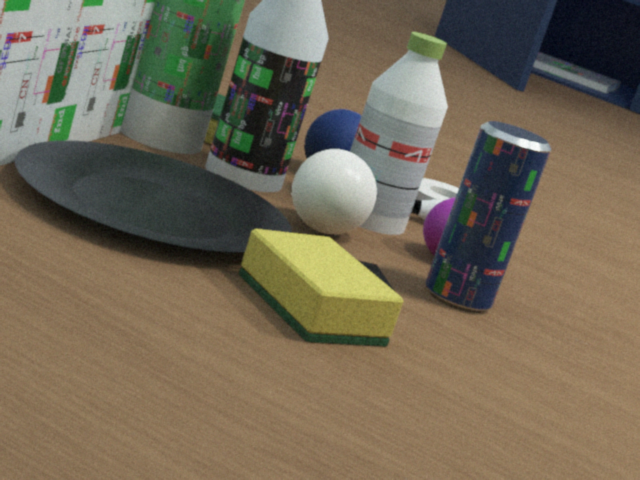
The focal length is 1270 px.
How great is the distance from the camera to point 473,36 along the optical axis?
88.47 inches

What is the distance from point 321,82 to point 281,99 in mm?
584

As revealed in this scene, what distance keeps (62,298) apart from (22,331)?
5.9cm

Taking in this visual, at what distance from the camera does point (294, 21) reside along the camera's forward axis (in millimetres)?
1016

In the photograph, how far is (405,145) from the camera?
1.03m

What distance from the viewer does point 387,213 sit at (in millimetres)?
1046

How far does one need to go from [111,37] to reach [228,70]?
497mm

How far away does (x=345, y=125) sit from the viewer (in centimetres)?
112.6

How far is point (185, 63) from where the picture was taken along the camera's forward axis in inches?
41.84

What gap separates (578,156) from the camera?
167.6cm

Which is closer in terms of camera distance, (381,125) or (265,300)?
(265,300)

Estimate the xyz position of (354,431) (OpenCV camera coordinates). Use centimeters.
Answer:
(1.9, 10.3, 68.0)

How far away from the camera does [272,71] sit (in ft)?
3.36

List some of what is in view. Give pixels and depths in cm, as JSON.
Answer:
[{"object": "bottle", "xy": [401, 131], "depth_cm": 102.4}, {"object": "plate", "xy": [148, 194], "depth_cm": 94.4}]

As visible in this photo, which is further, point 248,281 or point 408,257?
point 408,257

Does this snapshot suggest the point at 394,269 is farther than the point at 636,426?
Yes

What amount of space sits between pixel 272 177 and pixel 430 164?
1.104 ft

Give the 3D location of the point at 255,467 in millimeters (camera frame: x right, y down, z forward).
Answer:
(-31, 110, 609)
